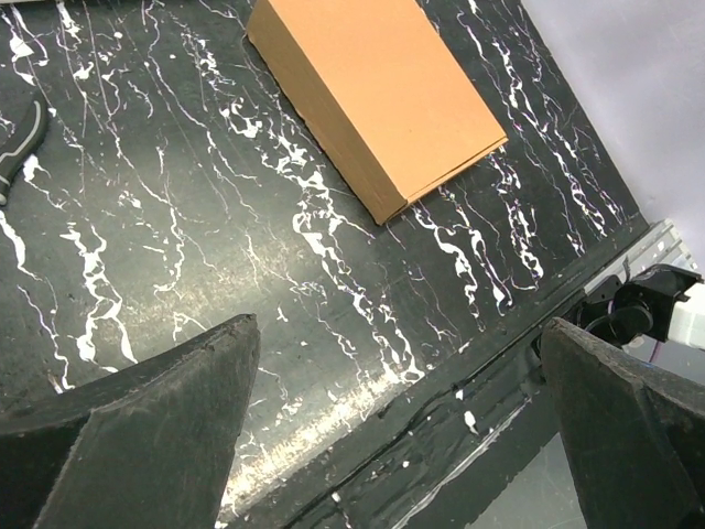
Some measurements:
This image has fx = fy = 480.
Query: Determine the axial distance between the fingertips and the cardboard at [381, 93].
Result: 38.7 centimeters
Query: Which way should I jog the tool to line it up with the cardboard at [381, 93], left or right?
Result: left
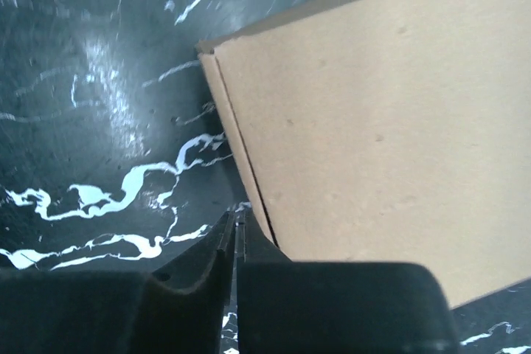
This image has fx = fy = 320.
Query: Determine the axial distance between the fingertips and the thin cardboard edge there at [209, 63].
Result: 3.1 centimeters
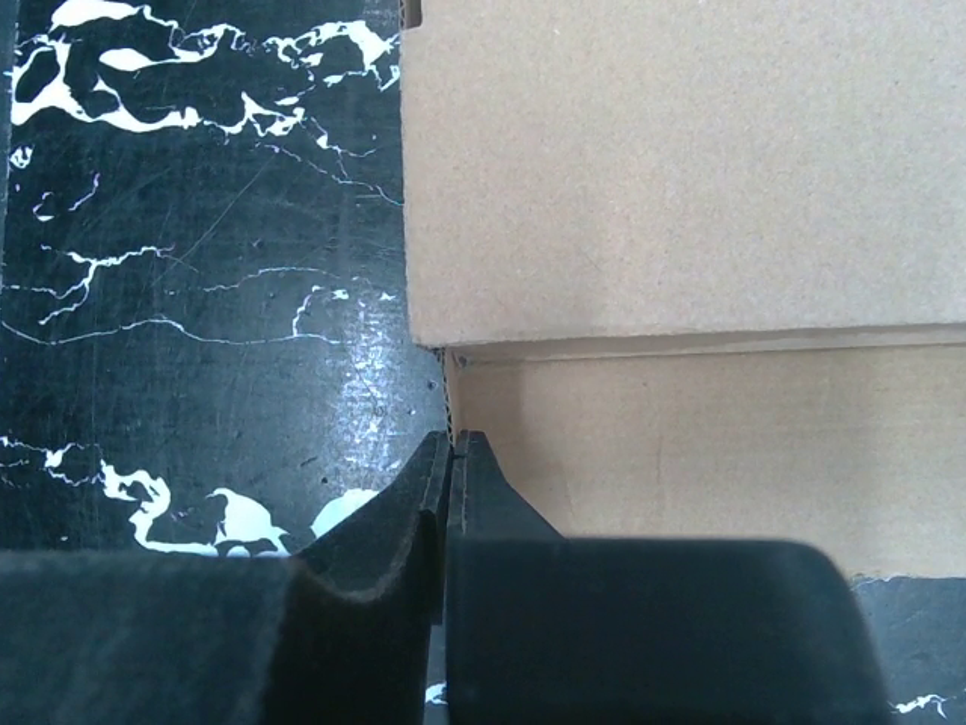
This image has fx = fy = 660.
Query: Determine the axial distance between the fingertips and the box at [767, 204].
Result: 1.6 centimeters
